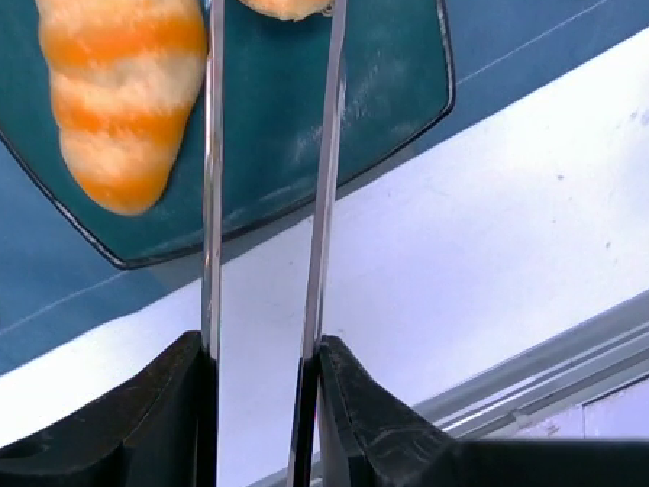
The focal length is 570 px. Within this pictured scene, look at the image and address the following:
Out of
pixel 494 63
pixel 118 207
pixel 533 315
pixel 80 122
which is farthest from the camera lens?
pixel 533 315

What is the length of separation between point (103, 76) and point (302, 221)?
0.117 metres

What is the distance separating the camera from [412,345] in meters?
0.321

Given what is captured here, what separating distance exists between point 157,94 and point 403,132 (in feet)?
0.354

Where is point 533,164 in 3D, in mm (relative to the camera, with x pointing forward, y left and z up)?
(297, -105, 39)

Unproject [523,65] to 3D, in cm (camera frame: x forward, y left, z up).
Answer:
(27.7, -9.2, 8.2)

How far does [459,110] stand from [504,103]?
0.023m

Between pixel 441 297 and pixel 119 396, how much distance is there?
24.0 cm

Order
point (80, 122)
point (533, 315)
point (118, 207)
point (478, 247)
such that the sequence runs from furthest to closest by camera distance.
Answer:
point (533, 315) > point (478, 247) > point (118, 207) > point (80, 122)

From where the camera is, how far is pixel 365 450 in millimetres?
76

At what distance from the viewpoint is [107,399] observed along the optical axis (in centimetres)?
9.4

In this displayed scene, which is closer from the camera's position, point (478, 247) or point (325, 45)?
point (325, 45)

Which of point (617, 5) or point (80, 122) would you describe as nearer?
point (80, 122)

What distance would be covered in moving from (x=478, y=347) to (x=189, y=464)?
0.239 m

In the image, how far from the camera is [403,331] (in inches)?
12.47

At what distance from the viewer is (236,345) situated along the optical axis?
11.74 inches

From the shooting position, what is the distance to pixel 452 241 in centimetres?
30.3

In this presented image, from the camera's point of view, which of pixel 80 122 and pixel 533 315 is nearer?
pixel 80 122

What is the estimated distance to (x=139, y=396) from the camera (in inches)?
3.79

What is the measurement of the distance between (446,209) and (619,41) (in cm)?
11.0

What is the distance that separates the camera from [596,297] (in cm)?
33.5

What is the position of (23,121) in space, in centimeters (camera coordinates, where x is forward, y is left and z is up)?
(22.3, 12.1, 4.9)

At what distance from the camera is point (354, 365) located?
0.119m
